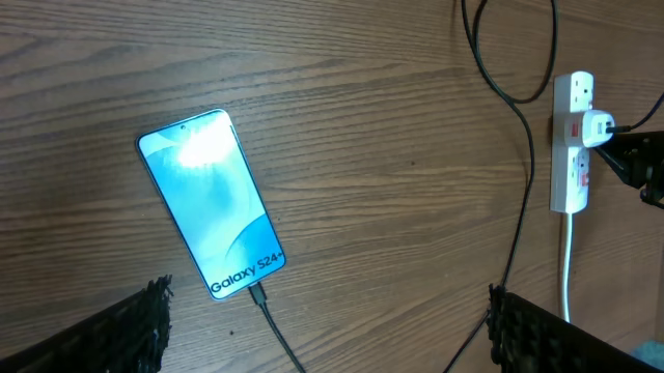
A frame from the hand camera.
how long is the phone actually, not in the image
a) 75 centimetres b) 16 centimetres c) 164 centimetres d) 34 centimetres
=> b) 16 centimetres
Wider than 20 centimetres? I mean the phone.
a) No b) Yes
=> a) No
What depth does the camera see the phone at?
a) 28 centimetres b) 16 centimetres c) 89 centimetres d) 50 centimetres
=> a) 28 centimetres
